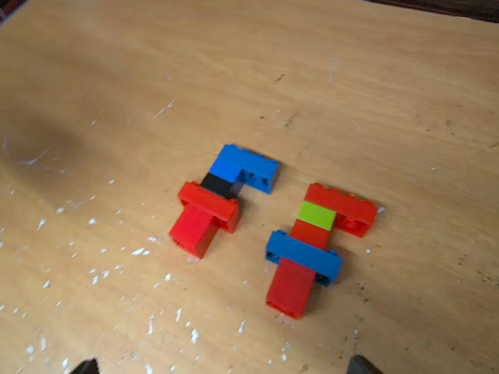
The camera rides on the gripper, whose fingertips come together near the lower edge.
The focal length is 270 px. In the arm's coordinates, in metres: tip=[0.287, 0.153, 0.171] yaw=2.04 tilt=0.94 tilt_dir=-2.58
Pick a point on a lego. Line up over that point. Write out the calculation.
Lego: at (304, 254)
Spot straight below the gripper: (242, 369)
Error right in the picture ≈ 0.059 m
Error up in the picture ≈ 0.083 m
Picture right, in the arm's axes = (cos(yaw), sin(yaw)) = (cos(2.04), sin(2.04)) = (-0.452, 0.892)
Picture up, in the arm's axes = (-sin(yaw), cos(yaw)) = (-0.892, -0.452)
Move = error right · picture right + error up · picture up = 0.059 · (-0.452, 0.892) + 0.083 · (-0.892, -0.452) = (-0.101, 0.015) m
Goal = tip + move = (0.287, 0.153) + (-0.101, 0.015) = (0.186, 0.168) m
Distance to move = √((-0.101)² + 0.015²) = 0.102 m
Lined up already (within 0.02 m)? 0.102 ≥ 0.02, so no
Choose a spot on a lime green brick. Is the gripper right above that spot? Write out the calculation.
Lime green brick: at (315, 215)
Spot straight below the gripper: (242, 369)
Error right in the picture ≈ 0.073 m
Error up in the picture ≈ 0.118 m
Picture right, in the arm's axes = (cos(yaw), sin(yaw)) = (cos(2.04), sin(2.04)) = (-0.452, 0.892)
Picture up, in the arm's axes = (-sin(yaw), cos(yaw)) = (-0.892, -0.452)
Move = error right · picture right + error up · picture up = 0.073 · (-0.452, 0.892) + 0.118 · (-0.892, -0.452) = (-0.138, 0.012) m
Goal = tip + move = (0.287, 0.153) + (-0.138, 0.012) = (0.149, 0.165) m
Distance to move = √((-0.138)² + 0.012²) = 0.139 m
Lined up (within 0.02 m)? 0.139 ≥ 0.02, so no
